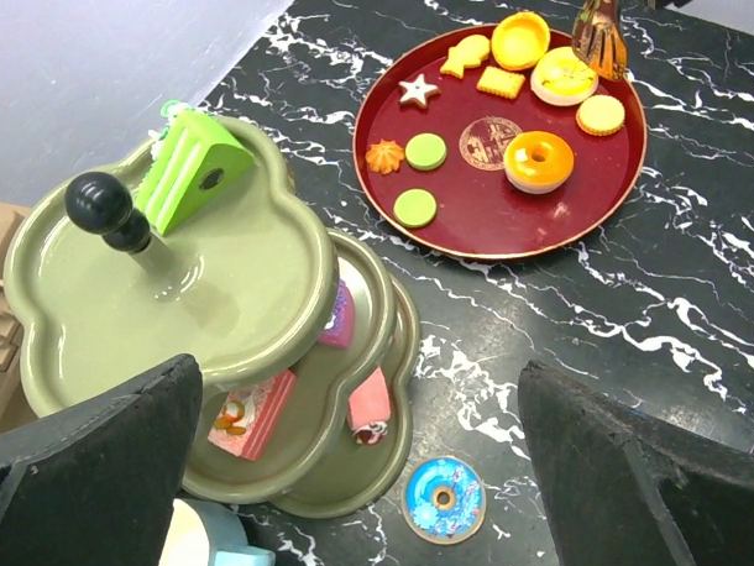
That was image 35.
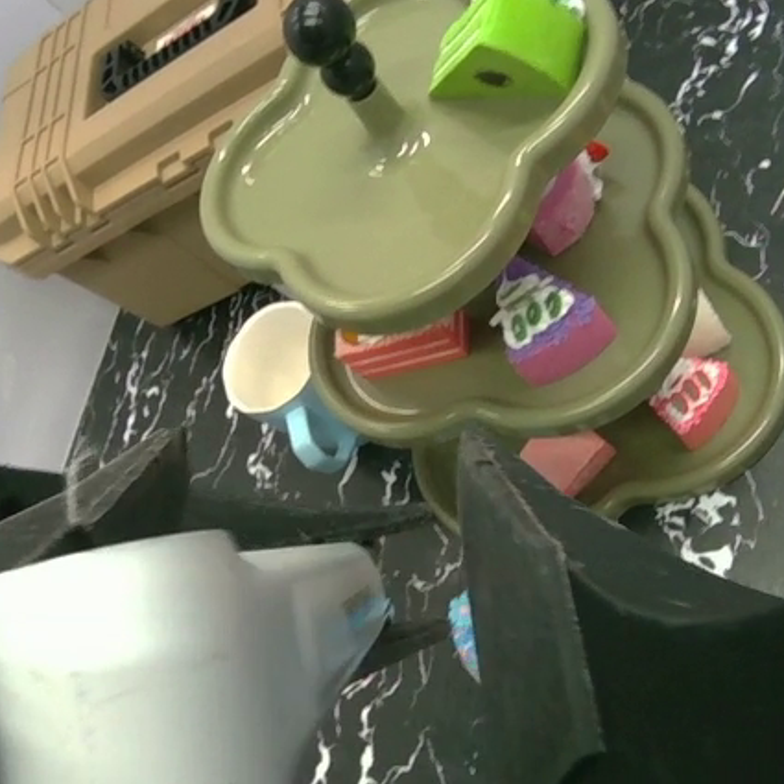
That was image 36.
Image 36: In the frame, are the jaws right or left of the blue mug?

right

